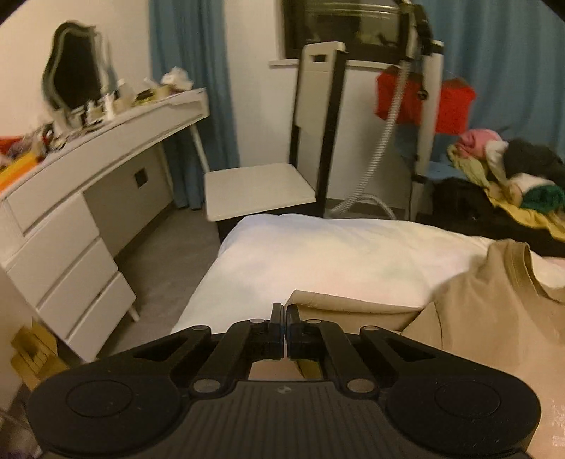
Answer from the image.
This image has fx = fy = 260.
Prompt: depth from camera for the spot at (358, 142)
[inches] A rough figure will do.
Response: ~51 inches

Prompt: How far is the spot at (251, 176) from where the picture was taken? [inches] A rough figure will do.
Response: ~41 inches

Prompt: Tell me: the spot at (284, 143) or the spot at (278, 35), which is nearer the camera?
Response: the spot at (278, 35)

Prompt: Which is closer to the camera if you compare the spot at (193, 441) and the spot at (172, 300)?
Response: the spot at (193, 441)

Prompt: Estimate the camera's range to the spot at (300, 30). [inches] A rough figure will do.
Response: ~42 inches

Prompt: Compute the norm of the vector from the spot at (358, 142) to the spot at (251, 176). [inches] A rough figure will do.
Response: ~25 inches

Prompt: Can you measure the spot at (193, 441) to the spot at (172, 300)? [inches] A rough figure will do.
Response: ~46 inches

